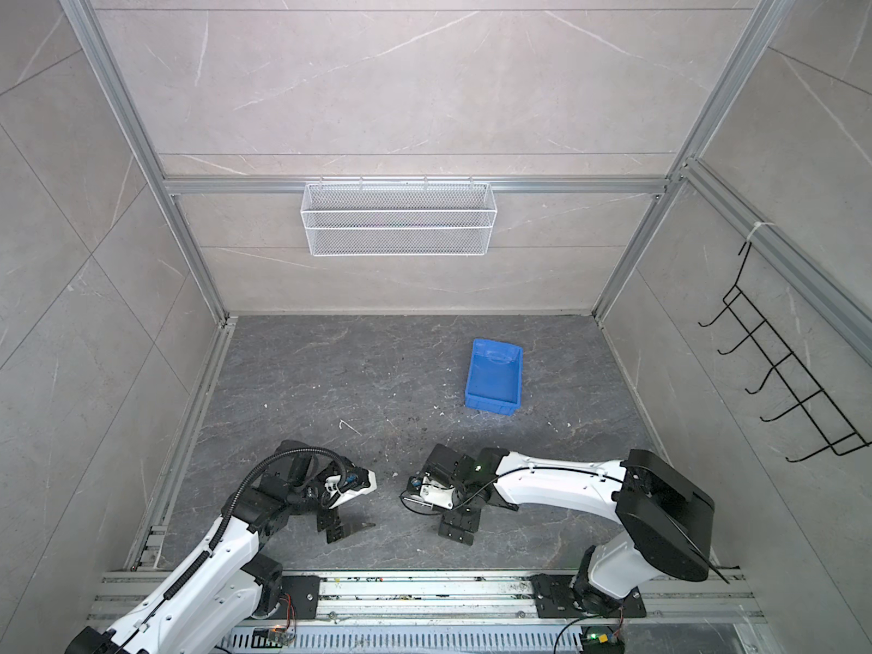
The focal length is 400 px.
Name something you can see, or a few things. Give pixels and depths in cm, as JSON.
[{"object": "blue plastic bin", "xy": [494, 369], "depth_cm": 109.9}, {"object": "aluminium mounting rail", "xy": [398, 599], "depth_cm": 76.1}, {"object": "perforated cable tray", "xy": [640, 639], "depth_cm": 71.0}, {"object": "white wire mesh basket", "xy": [335, 226], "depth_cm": 95.9}, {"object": "black wire hook rack", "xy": [786, 383], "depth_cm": 68.0}]
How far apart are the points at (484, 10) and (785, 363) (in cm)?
81.2
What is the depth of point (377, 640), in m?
0.713
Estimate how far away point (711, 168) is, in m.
0.856
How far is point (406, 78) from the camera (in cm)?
77.9
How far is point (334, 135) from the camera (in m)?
0.865
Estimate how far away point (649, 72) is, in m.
0.783
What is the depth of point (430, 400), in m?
1.041
